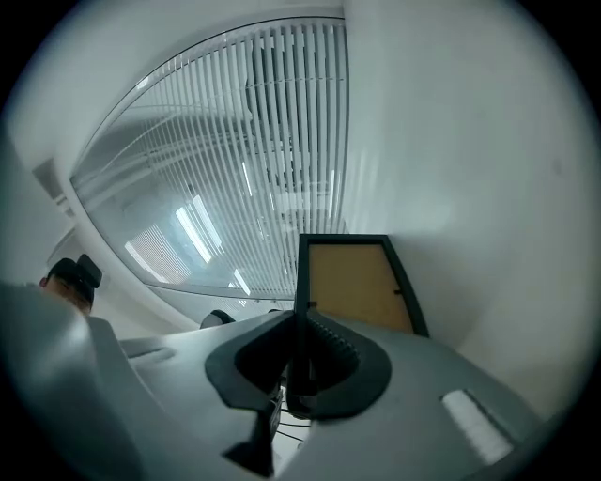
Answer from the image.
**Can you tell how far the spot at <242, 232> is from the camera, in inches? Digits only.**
20.6

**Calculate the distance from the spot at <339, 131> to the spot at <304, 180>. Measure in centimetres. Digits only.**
15.7

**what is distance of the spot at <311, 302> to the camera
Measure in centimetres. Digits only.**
11.1

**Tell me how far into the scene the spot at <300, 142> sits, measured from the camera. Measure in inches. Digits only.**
12.5

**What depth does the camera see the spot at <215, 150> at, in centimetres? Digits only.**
33.8

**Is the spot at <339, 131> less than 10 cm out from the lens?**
no

